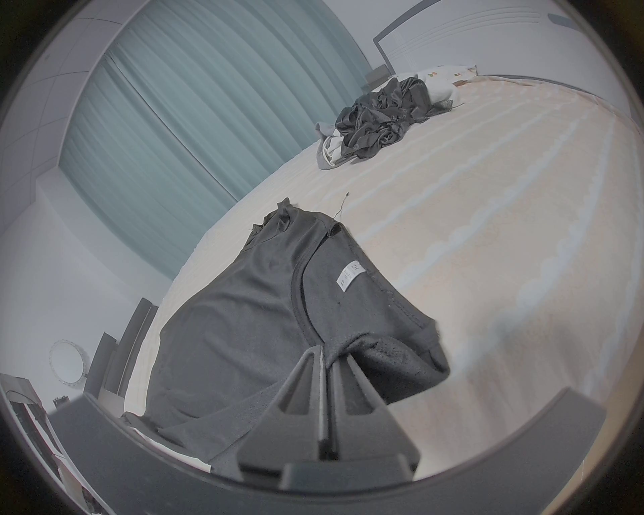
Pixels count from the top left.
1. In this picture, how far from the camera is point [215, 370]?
18.7 centimetres
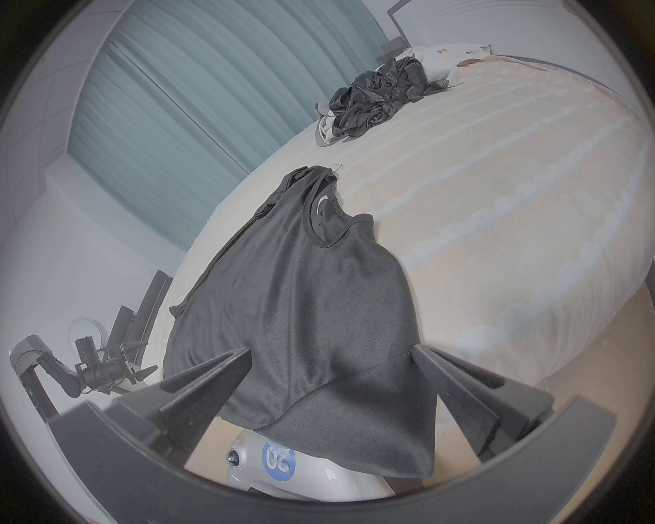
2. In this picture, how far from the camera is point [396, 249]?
15.0 centimetres
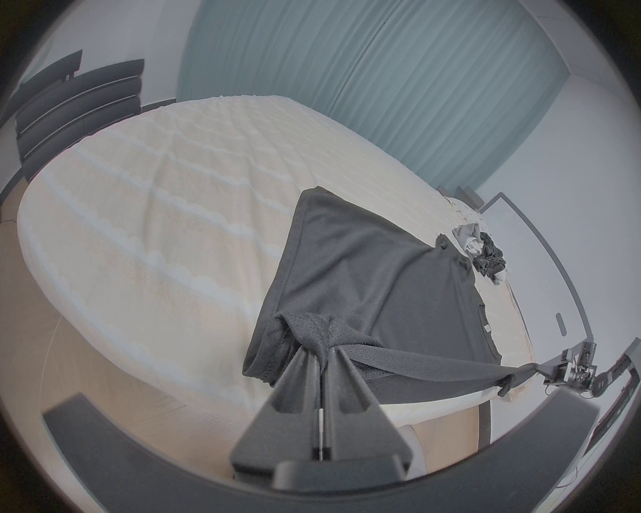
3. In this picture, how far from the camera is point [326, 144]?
53.6 centimetres
